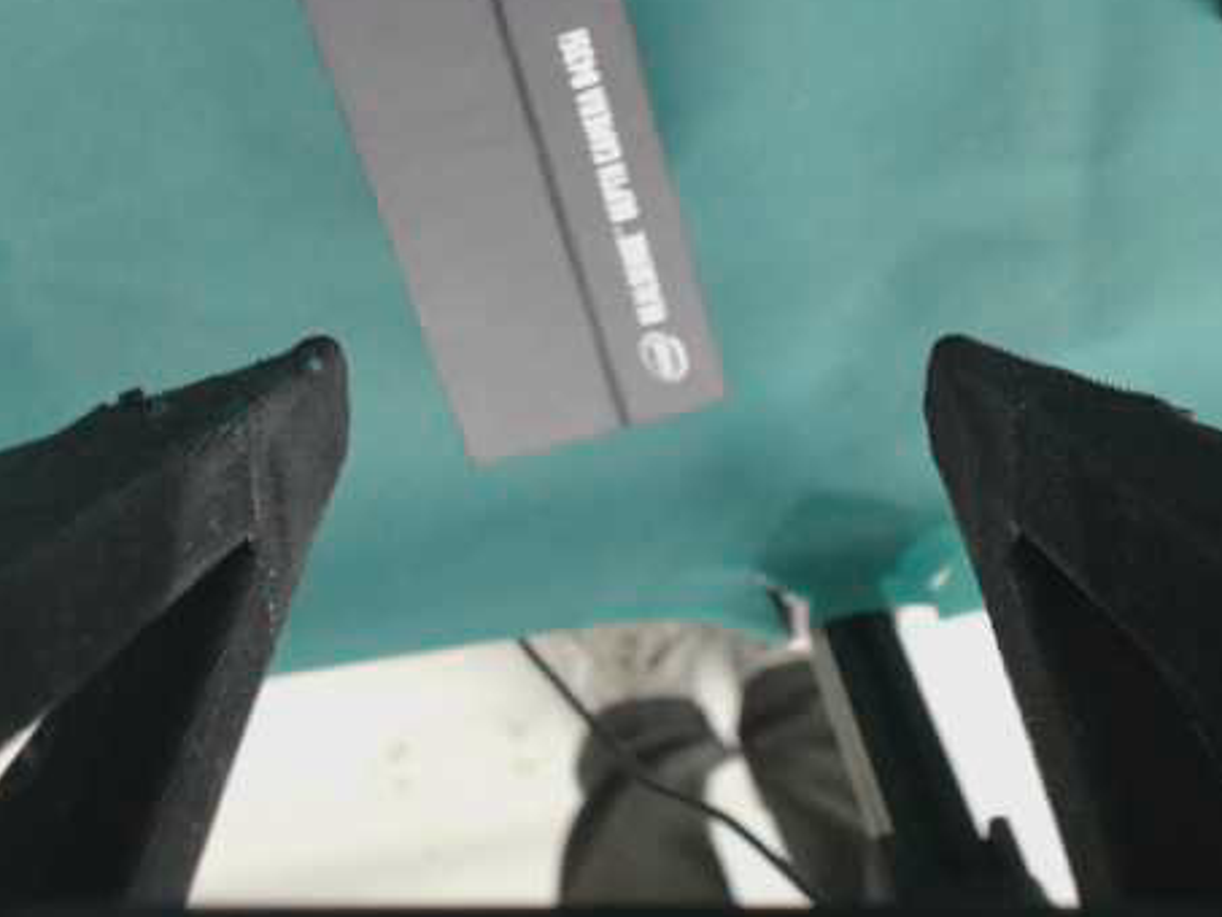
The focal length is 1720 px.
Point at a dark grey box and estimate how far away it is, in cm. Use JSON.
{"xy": [470, 47], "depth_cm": 28.8}
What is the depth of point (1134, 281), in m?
0.457
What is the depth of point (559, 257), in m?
0.310
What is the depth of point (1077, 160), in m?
0.436
